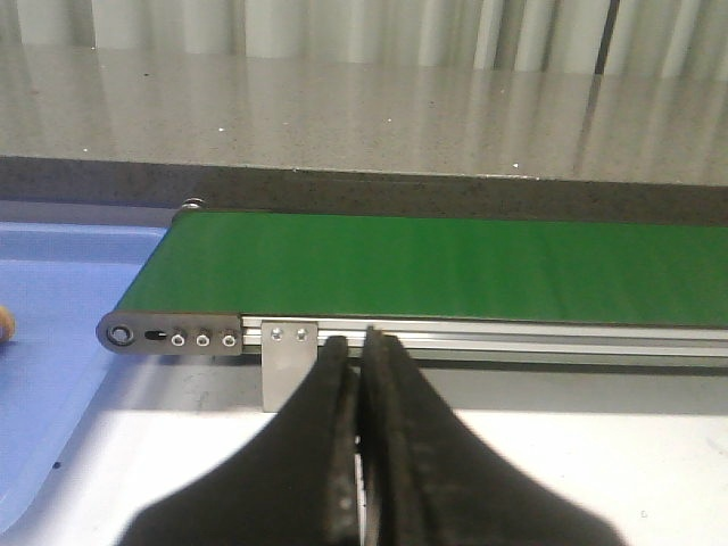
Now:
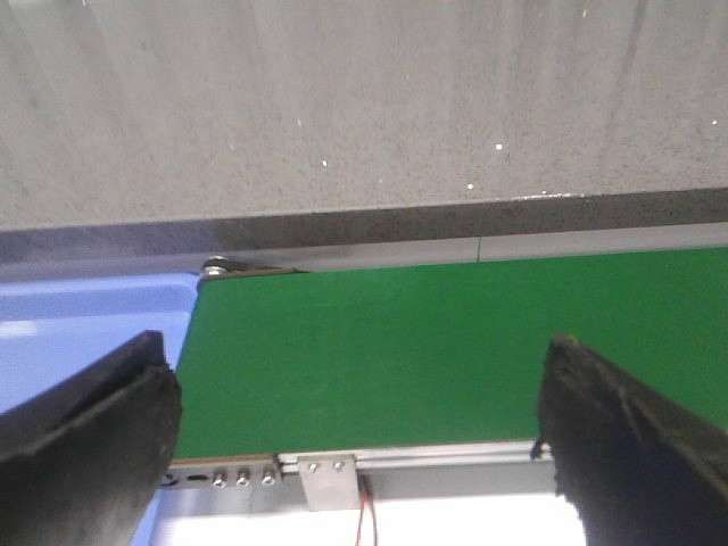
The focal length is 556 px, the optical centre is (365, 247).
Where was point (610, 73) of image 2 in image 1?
[559, 124]
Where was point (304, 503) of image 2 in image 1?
[258, 401]
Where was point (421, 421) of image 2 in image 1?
[385, 304]
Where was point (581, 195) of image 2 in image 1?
[537, 178]
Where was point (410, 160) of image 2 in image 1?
[384, 150]
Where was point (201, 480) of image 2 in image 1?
[160, 340]
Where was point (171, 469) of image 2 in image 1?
[131, 319]
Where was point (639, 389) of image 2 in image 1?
on the gripper
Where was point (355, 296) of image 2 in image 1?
[327, 229]
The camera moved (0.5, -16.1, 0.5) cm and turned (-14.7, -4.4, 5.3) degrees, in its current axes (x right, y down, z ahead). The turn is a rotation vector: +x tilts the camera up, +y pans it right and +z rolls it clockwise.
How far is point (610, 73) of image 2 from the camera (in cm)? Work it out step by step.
In image 1: (559, 124)
Lens distortion: small
With the camera's turn undone = (559, 124) rotated by (14.7, 4.4, -5.3) degrees = (611, -68)
Disparity in y = -68 - 73 = -141 px
Pixels from centre = -68 - 247 = -315 px
Depth = (focal length * move down - pixels from centre * move ahead) / disparity = (556 * (-16.1) - (-315) * 0.5) / (-141) = (-8951.6 - (-157.5)) / (-141) = -8794.1 / (-141) = 62.4 cm
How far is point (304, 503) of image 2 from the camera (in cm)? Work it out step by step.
In image 1: (258, 401)
Lens distortion: small
With the camera's turn undone = (258, 401) rotated by (14.7, 4.4, -5.3) degrees = (313, 261)
Disparity in y = 261 - 503 = -242 px
Pixels from centre = 261 - 247 = 14 px
Depth = (focal length * move down - pixels from centre * move ahead) / disparity = (556 * (-16.1) - 14 * 0.5) / (-242) = (-8951.6 - 7) / (-242) = -8958.6 / (-242) = 37.0 cm
